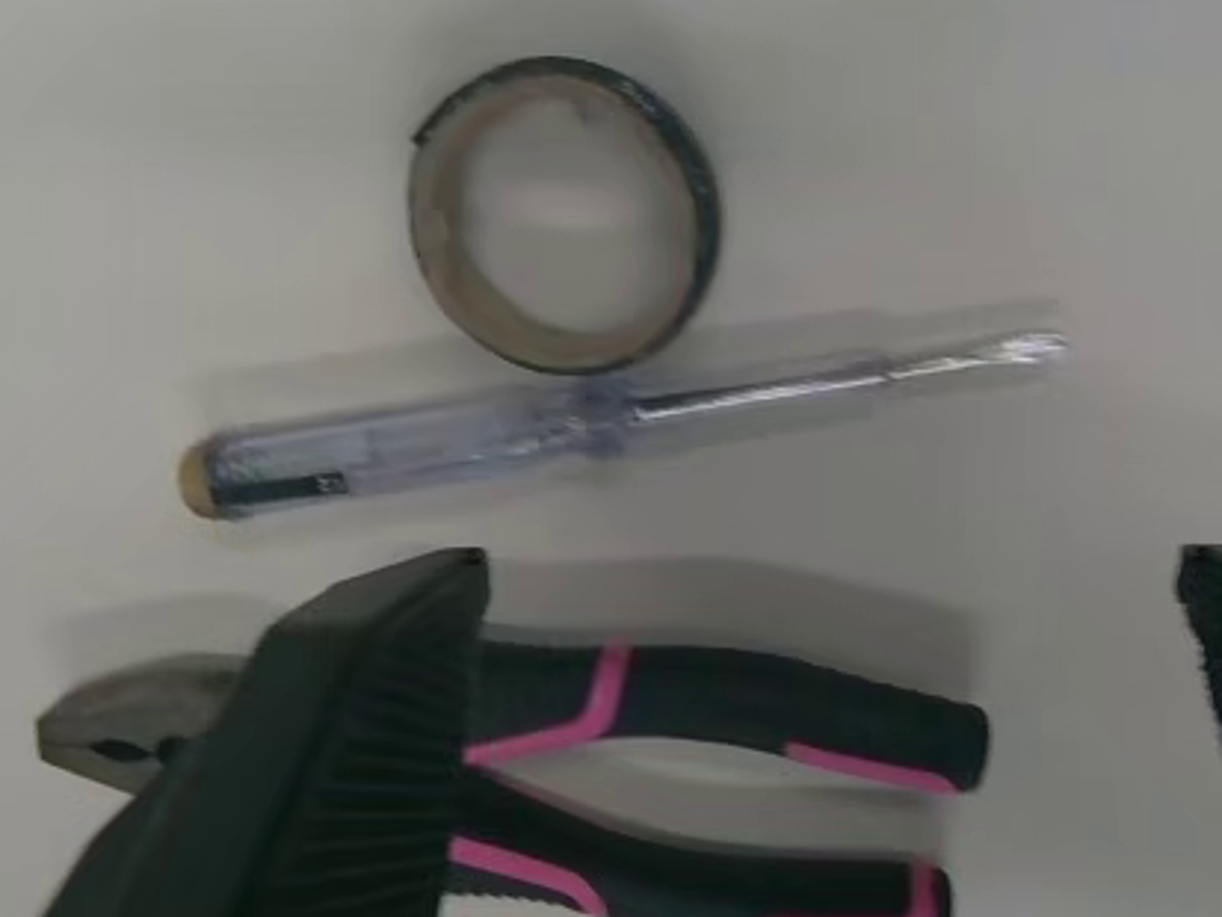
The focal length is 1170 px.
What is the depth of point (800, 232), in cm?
15.8
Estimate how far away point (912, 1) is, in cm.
14.5
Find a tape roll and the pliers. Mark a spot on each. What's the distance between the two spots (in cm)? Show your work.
Tape roll: at (534, 344), depth ≈ 16.3 cm
Pliers: at (119, 729), depth ≈ 18.2 cm
Offset across the image ≈ 9.0 cm
Depth offset = 18.2 − 16.3 = 1.9 cm
Total distance = √(offset across the image² + depth offset²) = √(9.0² + 1.9²) = 9.2 cm
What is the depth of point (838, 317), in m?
0.16
